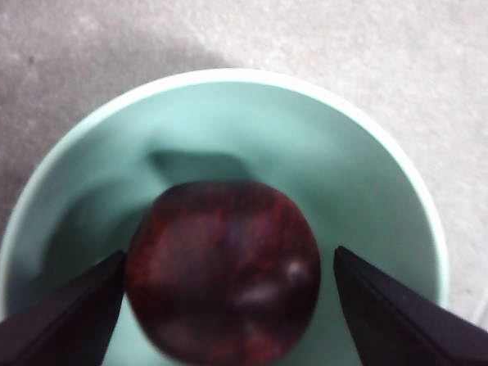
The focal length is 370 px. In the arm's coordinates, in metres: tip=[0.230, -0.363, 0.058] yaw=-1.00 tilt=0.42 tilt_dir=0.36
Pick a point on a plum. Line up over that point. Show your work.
Plum: at (222, 276)
Spot straight below the gripper: (235, 259)
Error right in the picture: about -0.006 m
Error up in the picture: about 0.002 m
Picture right, in the arm's axes = (cos(yaw), sin(yaw)) = (cos(-1.00), sin(-1.00)) = (0.540, -0.841)
Picture up, in the arm's axes = (-sin(yaw), cos(yaw)) = (0.841, 0.540)
Move = error right * picture right + error up * picture up = -0.006 * (0.540, -0.841) + 0.002 * (0.841, 0.540) = (-0.002, 0.006) m
Target = tip + move = (0.230, -0.363) + (-0.002, 0.006) = (0.228, -0.357) m
Length of the move = sqrt((-0.002)^2 + 0.006^2) = 0.006 m
Lined up to begin with (within 0.02 m)? 0.006 < 0.02, so yes
